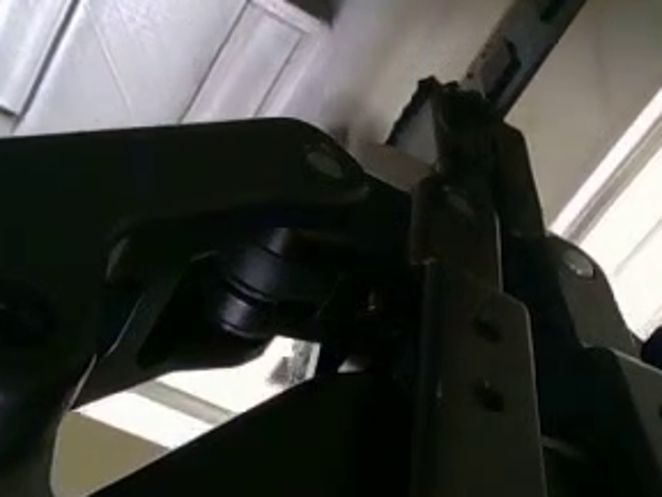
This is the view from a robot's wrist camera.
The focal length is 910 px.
Taking depth into account, the spot at pixel (582, 277) and the spot at pixel (322, 157) are 4 cm apart.
Taking depth into account, the spot at pixel (564, 231) and the spot at pixel (502, 272) are 12 cm apart.
Taking depth into account, the spot at pixel (152, 440) and the spot at pixel (306, 176) are 18 cm apart.
Between the spot at pixel (398, 346) and the spot at pixel (152, 440), the nearer to the camera turns out to be the spot at pixel (398, 346).
The distance between the lens and the spot at pixel (306, 176) is 11 cm.
